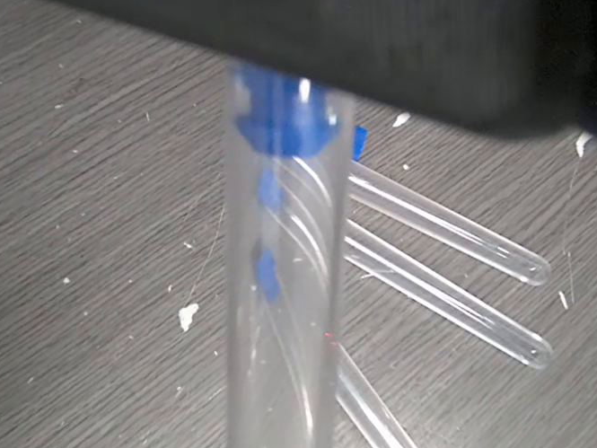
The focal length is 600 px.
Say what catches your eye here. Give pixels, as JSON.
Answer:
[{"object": "blue stopper", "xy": [284, 126]}, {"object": "held test tube", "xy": [284, 405]}]

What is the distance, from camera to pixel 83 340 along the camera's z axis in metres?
0.227

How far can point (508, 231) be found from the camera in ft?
0.992

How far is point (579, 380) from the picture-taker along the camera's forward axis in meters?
0.296

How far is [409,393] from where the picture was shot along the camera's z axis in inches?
10.45

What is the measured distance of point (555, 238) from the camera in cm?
31.0

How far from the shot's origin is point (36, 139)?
0.237m

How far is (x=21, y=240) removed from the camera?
0.227 meters
